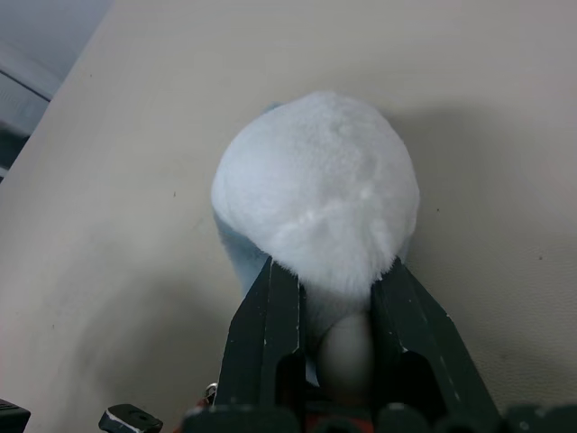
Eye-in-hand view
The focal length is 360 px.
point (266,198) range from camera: 7 centimetres
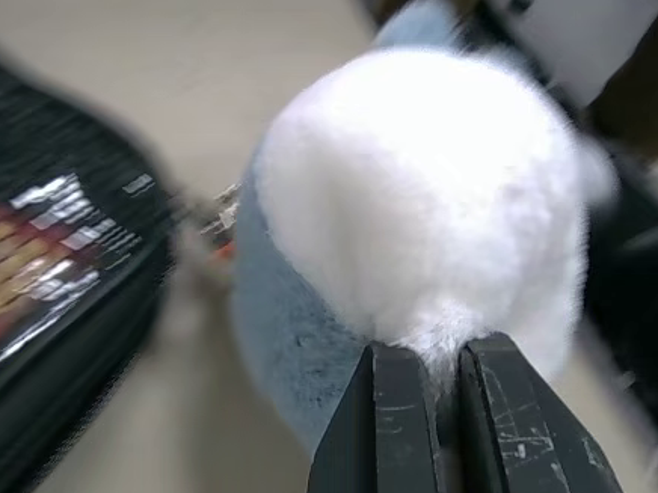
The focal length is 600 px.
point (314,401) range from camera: 10 centimetres
